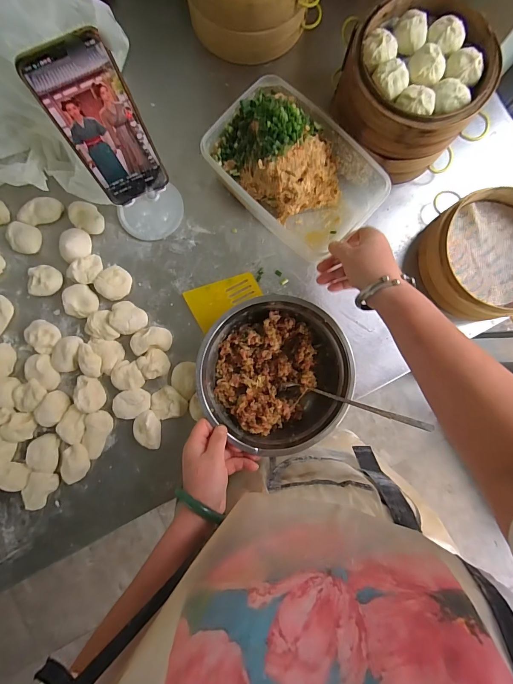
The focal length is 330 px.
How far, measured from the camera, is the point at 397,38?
1.309ft

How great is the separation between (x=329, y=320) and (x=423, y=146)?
0.810ft

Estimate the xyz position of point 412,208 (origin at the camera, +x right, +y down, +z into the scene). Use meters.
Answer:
(0.240, -0.206, 0.509)

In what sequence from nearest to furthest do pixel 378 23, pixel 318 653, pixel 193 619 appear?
pixel 318 653 < pixel 193 619 < pixel 378 23

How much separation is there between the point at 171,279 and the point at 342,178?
29.3 cm

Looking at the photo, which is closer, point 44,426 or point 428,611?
point 428,611

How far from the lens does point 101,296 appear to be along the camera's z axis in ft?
1.590

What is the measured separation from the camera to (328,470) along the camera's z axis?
0.439 meters

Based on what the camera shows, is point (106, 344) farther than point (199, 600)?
Yes

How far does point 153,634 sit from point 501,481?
29.4 centimetres

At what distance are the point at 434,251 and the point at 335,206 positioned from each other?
15.5 centimetres

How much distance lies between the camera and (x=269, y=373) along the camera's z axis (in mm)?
457

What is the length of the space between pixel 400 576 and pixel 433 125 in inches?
17.96

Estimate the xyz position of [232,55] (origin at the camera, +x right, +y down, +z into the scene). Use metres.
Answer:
(-0.036, -0.436, 0.501)

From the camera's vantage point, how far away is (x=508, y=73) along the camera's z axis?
1.839ft

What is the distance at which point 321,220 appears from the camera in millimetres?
492

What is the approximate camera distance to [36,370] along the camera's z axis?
45.5 centimetres

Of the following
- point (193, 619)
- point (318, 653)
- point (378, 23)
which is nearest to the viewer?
point (318, 653)

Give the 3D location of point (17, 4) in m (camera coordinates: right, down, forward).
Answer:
(-0.281, -0.396, 0.387)

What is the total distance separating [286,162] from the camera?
1.367 ft

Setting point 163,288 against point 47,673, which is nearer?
point 47,673

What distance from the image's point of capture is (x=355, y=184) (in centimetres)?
47.6

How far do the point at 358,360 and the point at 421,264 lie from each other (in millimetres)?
171
